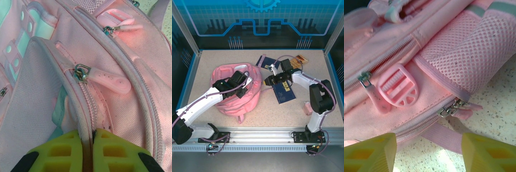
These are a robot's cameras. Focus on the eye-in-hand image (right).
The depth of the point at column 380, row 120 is 0.137 m.
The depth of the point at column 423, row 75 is 0.136 m.
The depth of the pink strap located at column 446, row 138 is 0.199 m.
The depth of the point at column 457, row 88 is 0.124 m.
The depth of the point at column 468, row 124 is 0.192 m.
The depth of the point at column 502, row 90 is 0.177 m.
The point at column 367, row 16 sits 0.150 m from the camera.
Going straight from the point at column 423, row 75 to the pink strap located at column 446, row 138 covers 0.109 m.
